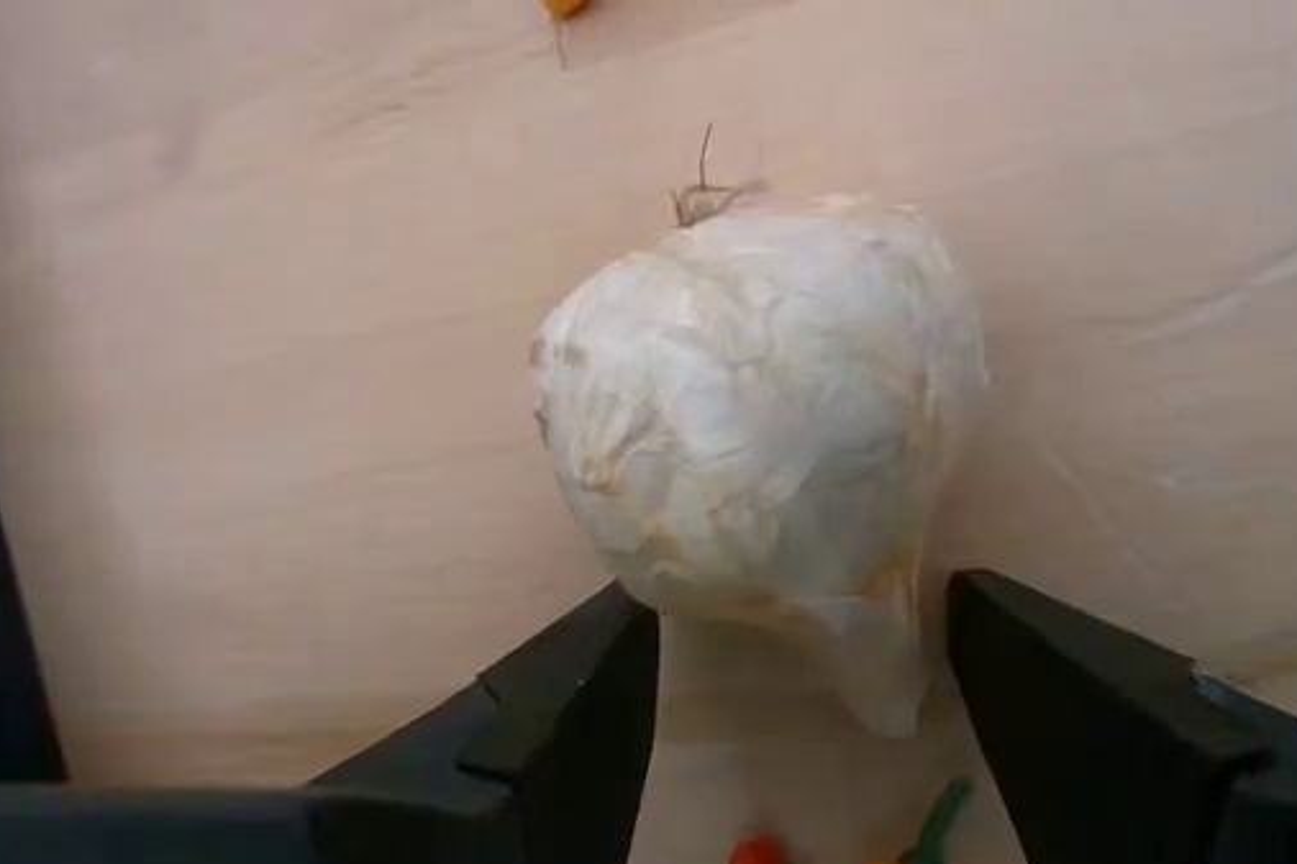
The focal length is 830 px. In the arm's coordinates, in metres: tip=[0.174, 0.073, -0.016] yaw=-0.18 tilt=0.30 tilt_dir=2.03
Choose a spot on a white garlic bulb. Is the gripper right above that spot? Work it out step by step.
White garlic bulb: pixel (757, 439)
Spot straight below the gripper: (801, 614)
Error right in the picture: about -0.001 m
Error up in the picture: about 0.026 m
Picture right, in the arm's axes = (cos(yaw), sin(yaw)) = (cos(-0.18), sin(-0.18)) = (0.984, -0.179)
Picture up, in the arm's axes = (-sin(yaw), cos(yaw)) = (0.179, 0.984)
Move = error right * picture right + error up * picture up = -0.001 * (0.984, -0.179) + 0.026 * (0.179, 0.984) = (0.004, 0.026) m
New position = tip + move = (0.174, 0.073) + (0.004, 0.026) = (0.178, 0.099) m
Distance to move = sqrt(0.004^2 + 0.026^2) = 0.026 m
Lined up (within 0.02 m)? 0.026 >= 0.02, so no
